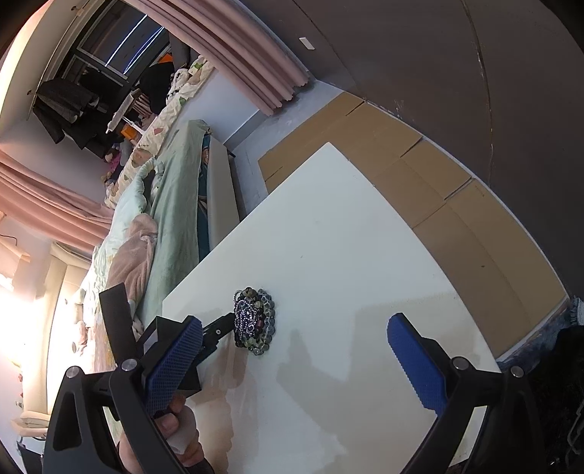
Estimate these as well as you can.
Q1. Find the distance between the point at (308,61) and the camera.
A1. Roughly 119.5 cm.

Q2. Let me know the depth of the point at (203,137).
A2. About 132.4 cm.

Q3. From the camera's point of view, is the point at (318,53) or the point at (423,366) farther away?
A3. That would be the point at (318,53).

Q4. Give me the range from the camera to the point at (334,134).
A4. Looks like 104.0 cm.

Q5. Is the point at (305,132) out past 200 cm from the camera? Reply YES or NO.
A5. NO

